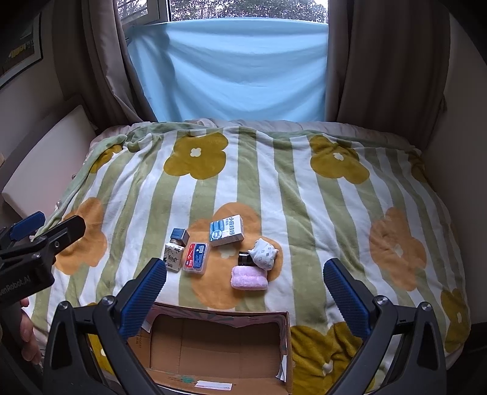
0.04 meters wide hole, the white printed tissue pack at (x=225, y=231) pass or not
No.

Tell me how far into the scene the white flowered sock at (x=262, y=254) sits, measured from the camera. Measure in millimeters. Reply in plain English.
The white flowered sock at (x=262, y=254) lies at roughly 384 millimeters from the camera.

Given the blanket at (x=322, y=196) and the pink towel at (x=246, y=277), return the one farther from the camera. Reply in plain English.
For the blanket at (x=322, y=196) versus the pink towel at (x=246, y=277), the deeper object is the blanket.

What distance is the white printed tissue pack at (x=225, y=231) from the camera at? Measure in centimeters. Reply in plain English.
The white printed tissue pack at (x=225, y=231) lies at roughly 45 centimeters from the camera.

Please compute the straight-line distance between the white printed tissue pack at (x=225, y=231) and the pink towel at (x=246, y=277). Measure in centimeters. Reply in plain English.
The straight-line distance between the white printed tissue pack at (x=225, y=231) and the pink towel at (x=246, y=277) is 12 centimeters.

